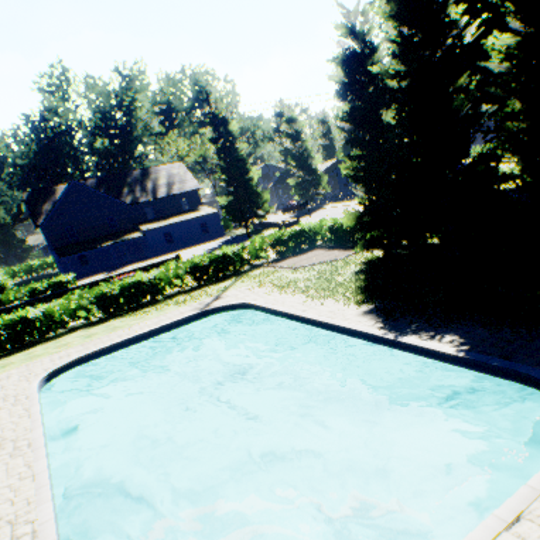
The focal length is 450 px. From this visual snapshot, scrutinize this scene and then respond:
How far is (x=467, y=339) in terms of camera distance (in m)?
12.0

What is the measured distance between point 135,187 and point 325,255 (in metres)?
44.2

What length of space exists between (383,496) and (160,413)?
1283 centimetres

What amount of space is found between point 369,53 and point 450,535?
21.5 meters

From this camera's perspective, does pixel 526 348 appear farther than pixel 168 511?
No

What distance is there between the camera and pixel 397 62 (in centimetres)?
2176

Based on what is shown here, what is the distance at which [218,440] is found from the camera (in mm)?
15751

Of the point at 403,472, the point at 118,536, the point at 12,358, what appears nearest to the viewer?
the point at 403,472

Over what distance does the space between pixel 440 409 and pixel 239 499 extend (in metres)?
6.34

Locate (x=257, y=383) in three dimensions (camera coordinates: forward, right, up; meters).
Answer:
(20.07, -0.48, -5.17)

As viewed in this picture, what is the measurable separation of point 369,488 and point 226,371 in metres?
13.7

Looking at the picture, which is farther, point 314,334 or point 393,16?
point 393,16

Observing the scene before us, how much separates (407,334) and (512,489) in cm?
582

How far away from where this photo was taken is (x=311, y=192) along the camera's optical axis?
77255 millimetres

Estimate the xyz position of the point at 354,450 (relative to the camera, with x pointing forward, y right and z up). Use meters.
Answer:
(12.25, 2.42, -5.21)

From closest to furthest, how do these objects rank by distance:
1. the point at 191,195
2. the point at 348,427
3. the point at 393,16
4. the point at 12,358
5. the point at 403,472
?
the point at 403,472 < the point at 348,427 < the point at 393,16 < the point at 12,358 < the point at 191,195

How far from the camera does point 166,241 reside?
63051mm

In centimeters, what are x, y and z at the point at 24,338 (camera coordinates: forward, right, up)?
(2801, -1375, -418)

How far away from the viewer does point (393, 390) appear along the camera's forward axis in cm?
1446

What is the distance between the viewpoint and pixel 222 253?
3296cm

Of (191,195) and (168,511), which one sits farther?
(191,195)

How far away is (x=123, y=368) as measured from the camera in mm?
22953

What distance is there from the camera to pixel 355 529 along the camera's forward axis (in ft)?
29.9
